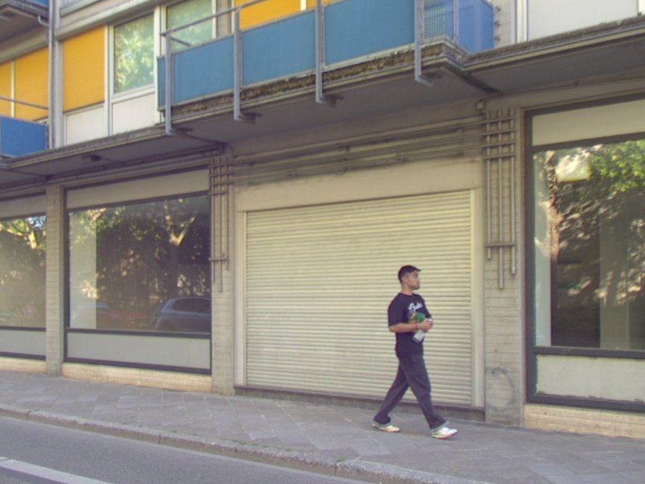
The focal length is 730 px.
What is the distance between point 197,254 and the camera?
2162 centimetres

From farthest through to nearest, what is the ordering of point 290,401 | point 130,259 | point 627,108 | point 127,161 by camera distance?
point 130,259
point 127,161
point 290,401
point 627,108

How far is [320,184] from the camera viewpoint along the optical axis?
9746mm

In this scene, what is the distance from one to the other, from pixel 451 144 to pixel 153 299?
42.4 ft

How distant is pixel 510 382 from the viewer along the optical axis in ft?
27.1

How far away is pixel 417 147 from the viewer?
9.03 metres

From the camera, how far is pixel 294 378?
387 inches

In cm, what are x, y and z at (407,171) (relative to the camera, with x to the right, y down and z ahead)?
(99, -81, 911)

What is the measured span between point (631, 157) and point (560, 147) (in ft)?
3.90

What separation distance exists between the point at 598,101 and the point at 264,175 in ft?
13.6

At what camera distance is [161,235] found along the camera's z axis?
800 inches

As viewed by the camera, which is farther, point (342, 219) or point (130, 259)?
point (130, 259)

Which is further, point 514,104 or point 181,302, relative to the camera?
point 181,302

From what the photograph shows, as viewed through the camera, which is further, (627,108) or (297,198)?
(297,198)

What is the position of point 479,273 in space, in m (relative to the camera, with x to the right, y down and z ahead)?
(1.72, 0.36, 8.56)

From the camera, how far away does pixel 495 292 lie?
8.39 meters

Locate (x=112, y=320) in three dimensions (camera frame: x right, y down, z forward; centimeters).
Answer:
(-552, 198, 1850)

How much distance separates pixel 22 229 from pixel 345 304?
908 centimetres

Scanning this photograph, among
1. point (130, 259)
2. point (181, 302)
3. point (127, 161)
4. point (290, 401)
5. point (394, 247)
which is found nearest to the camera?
point (394, 247)

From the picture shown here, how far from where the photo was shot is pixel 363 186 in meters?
9.42

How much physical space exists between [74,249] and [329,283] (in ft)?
18.1

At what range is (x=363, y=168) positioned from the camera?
943 centimetres

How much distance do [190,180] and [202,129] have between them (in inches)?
66.5
